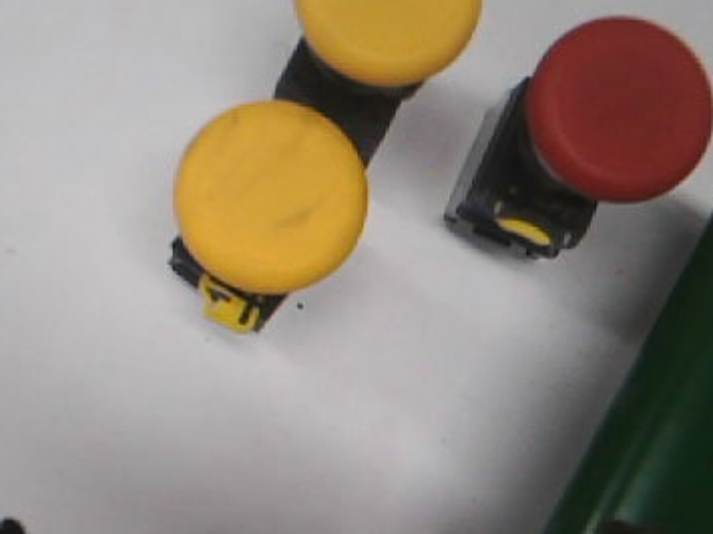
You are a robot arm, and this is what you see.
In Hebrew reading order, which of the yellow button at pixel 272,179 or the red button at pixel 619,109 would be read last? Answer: The yellow button
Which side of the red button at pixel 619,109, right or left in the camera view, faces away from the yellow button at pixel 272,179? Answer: Right
